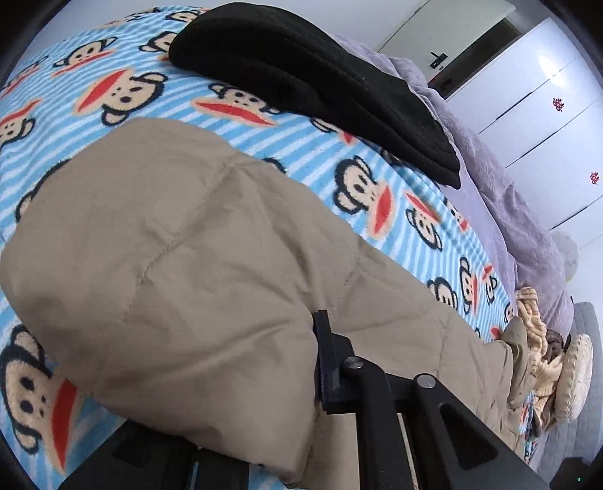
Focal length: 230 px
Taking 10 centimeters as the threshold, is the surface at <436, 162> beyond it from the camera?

Yes

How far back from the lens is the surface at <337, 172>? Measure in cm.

15.8

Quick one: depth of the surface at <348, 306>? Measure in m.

0.116

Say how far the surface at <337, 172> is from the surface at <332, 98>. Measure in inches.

3.9

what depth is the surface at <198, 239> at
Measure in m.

0.083

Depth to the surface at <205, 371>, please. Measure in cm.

6.2

